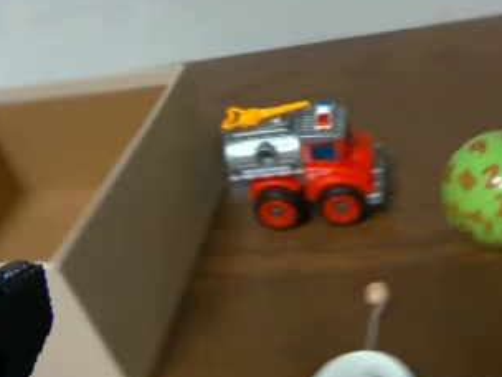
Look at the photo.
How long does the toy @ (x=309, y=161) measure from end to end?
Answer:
about 0.104 meters
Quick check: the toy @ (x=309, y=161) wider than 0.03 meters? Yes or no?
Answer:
yes
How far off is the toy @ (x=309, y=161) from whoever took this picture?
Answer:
about 0.336 meters
